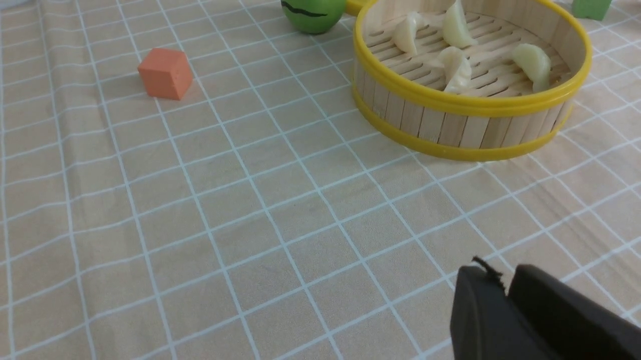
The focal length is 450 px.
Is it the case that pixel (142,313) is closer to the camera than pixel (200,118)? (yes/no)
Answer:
yes
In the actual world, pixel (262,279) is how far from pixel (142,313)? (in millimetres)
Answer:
84 mm
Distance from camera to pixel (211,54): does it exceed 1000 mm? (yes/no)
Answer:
no
